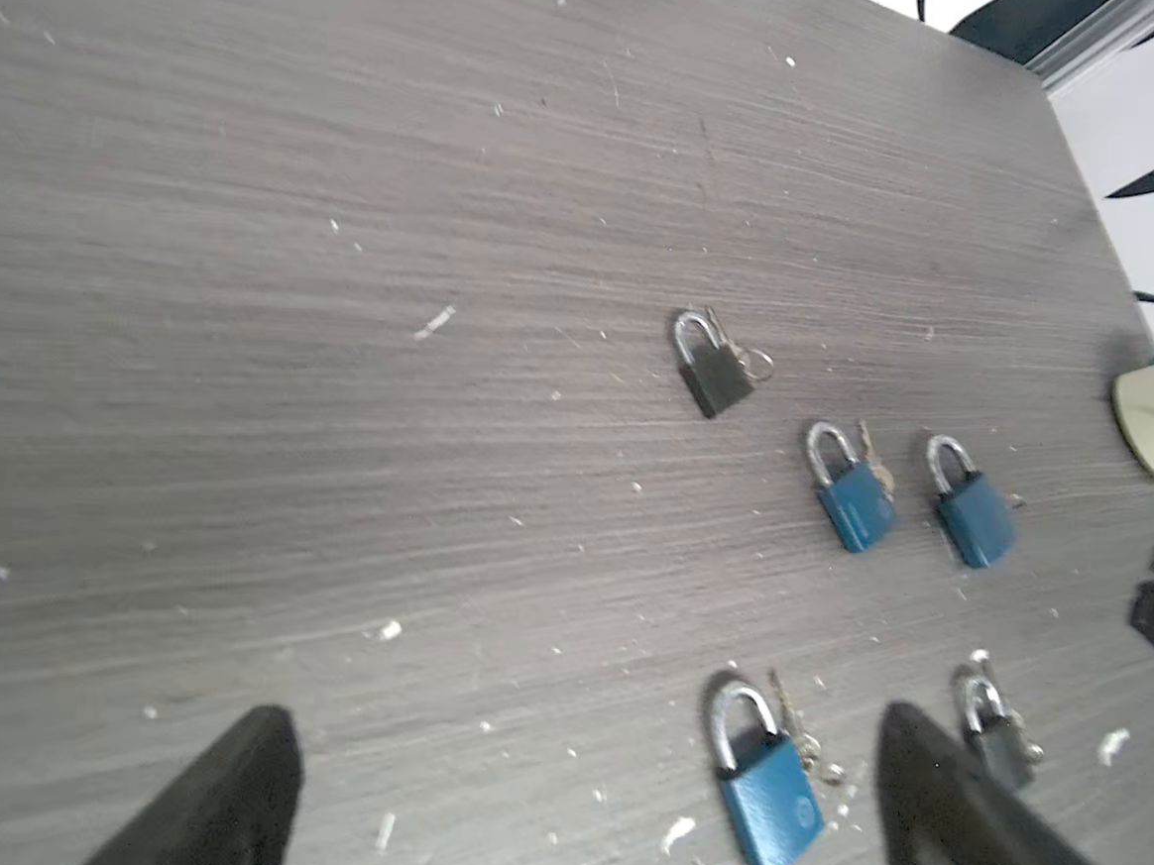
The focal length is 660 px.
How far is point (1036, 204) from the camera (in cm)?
59.9
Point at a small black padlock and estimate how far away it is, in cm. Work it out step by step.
Pixel: (720, 376)
Opposite edges: (688, 309), (744, 397)
Size in pixels = √((744 - 688)² + (397 - 309)²) = 104 px
Physical size ≈ 5.2 cm
Depth = focal length × physical size / size in pixels = 660 × 5.2 / 104 = 33.0 cm
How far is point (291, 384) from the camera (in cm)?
25.2
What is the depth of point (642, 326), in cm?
34.1
